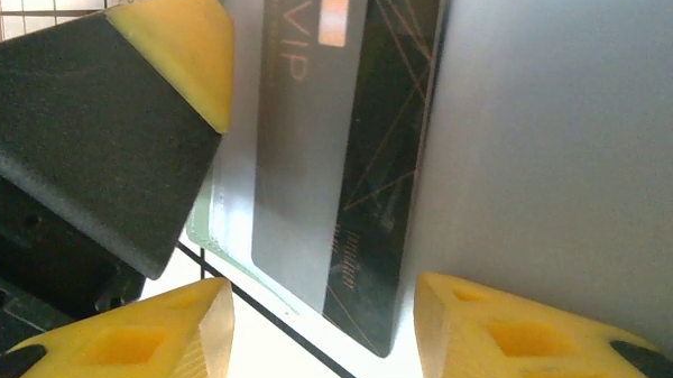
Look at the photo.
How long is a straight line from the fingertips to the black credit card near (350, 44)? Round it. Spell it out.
six centimetres
